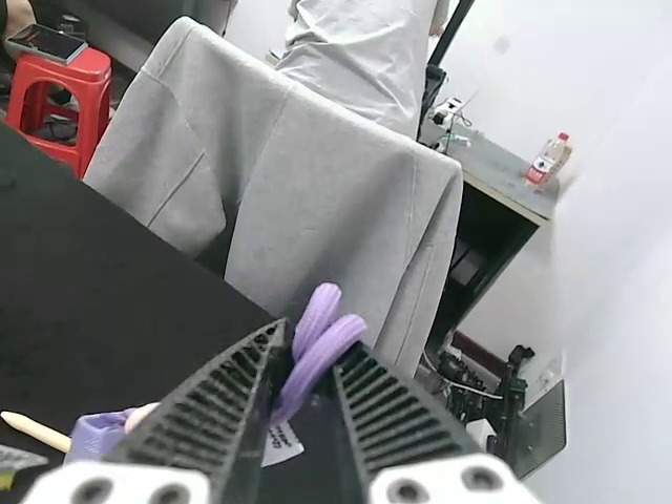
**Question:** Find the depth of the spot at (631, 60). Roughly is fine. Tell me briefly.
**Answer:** Somewhere near 1.9m.

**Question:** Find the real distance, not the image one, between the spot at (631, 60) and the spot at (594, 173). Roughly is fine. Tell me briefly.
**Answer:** The distance is about 0.5m.

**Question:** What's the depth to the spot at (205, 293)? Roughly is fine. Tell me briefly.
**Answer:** About 0.6m from the camera.

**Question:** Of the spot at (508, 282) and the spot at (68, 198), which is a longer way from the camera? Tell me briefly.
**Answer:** That's the spot at (508, 282).

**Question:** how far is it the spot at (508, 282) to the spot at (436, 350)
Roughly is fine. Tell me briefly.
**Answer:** It's about 0.5m.

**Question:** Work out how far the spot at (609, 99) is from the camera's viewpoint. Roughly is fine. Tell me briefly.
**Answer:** I'd say 2.0m.

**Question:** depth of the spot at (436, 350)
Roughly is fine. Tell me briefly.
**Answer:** The camera is 2.2m from the spot at (436, 350).

